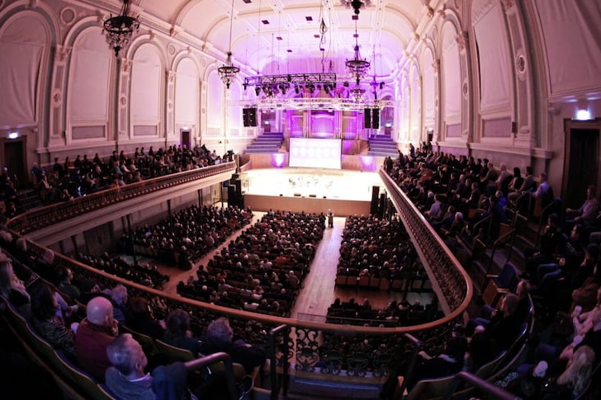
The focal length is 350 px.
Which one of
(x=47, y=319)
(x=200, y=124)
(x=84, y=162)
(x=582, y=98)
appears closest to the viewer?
(x=47, y=319)

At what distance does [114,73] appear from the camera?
1397cm

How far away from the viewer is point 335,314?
7266mm

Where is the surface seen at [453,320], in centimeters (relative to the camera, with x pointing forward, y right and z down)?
(381, 165, 130)

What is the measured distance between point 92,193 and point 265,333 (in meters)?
8.39

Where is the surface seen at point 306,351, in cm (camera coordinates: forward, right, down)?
(323, 5, 141)

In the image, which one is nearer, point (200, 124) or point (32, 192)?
point (32, 192)

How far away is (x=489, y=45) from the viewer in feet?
30.2

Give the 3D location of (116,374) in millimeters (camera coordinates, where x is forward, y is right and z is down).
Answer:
(2236, -1202, 1138)

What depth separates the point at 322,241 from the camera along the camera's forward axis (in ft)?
50.8

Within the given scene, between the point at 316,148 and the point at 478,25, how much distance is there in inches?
629

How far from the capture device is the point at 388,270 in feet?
33.1

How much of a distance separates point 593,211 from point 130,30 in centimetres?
988

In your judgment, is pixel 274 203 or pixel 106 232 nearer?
pixel 106 232

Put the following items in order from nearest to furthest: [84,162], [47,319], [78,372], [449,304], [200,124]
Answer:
1. [78,372]
2. [47,319]
3. [449,304]
4. [84,162]
5. [200,124]

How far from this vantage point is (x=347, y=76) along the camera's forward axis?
2540 cm

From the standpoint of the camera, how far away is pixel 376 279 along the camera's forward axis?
1002cm

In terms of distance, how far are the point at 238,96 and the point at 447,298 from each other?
23.9 m

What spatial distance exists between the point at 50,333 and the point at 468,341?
3.88 meters

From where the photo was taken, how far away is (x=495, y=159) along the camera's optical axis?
957 cm

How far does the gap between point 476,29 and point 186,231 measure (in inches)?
478

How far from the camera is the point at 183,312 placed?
10.8 ft

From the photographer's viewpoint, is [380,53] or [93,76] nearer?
[93,76]
